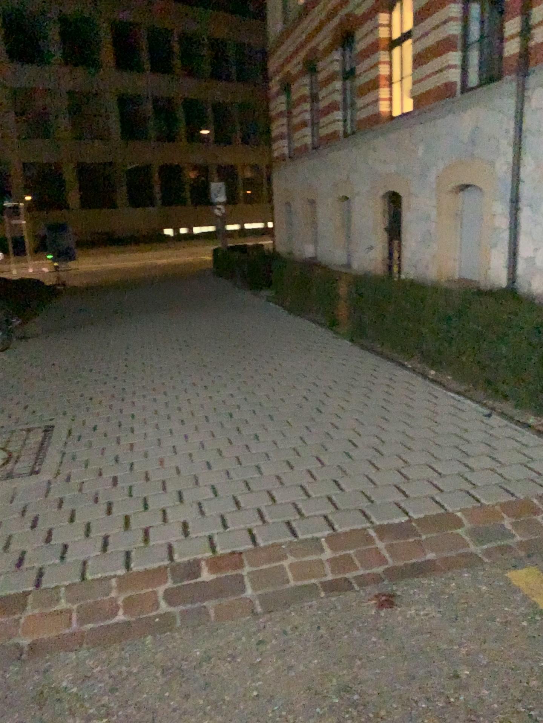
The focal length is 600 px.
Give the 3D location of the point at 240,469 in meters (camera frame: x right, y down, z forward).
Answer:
(-0.19, 0.72, 3.75)

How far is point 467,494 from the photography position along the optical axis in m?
3.18

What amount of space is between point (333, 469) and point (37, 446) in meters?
2.26

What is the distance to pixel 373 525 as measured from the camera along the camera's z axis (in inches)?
117

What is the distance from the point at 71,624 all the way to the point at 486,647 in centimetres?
161

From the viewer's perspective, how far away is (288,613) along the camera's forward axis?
7.89 ft

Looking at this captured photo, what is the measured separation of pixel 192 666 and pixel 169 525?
3.31 feet

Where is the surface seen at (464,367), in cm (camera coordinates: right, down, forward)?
(159, 11, 491)

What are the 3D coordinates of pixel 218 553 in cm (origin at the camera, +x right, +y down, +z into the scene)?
(-25, 94, 282)

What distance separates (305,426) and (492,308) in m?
1.68

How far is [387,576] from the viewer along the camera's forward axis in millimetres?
2584

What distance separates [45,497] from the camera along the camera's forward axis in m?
3.54

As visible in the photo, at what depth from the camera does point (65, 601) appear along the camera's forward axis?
2562 millimetres

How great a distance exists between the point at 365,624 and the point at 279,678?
0.42 metres

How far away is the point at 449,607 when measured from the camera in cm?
235

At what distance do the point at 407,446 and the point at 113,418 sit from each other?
8.03 ft

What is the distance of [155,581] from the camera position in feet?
8.68

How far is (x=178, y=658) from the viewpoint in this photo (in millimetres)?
2191
